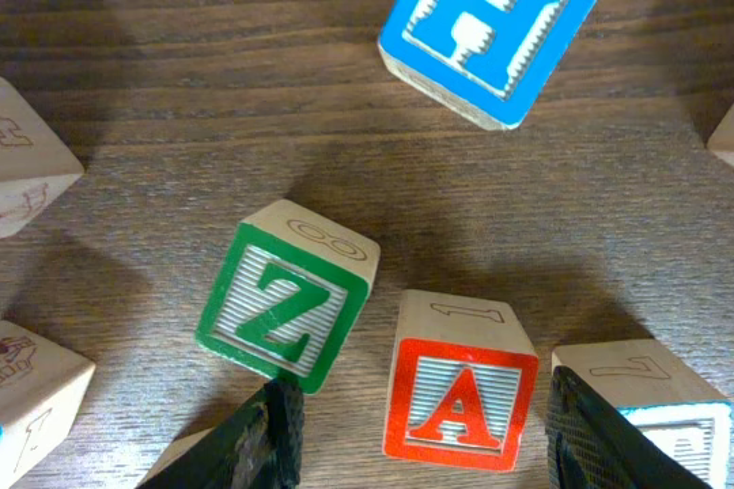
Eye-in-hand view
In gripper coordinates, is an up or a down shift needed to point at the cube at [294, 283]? up
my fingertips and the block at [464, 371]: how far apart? 14 millimeters
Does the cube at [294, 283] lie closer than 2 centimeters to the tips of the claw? no
